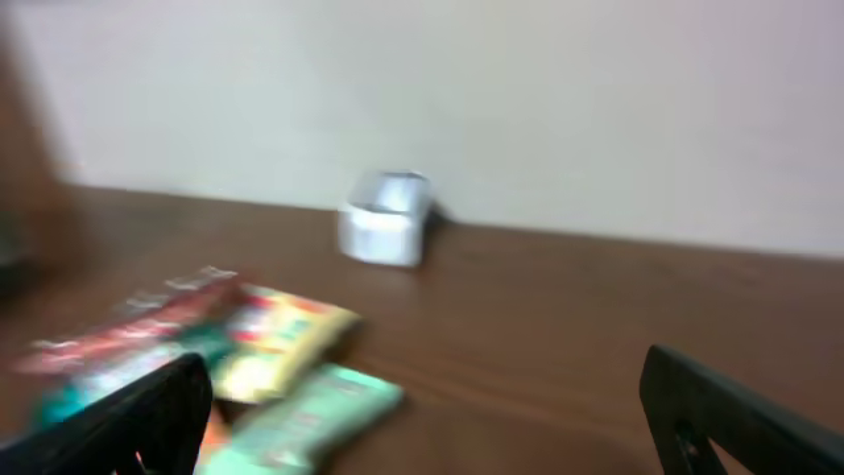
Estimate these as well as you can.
- Which of the green packet at pixel <310, 416> or the scanner would a ball rolled straight from the camera at constant speed hit first, if aimed at each in turn?
(A) the green packet
(B) the scanner
- A
- Does the scanner miss out on being the more distant of it and the yellow packet at pixel <271, 346> from the lens?
(A) no
(B) yes
- A
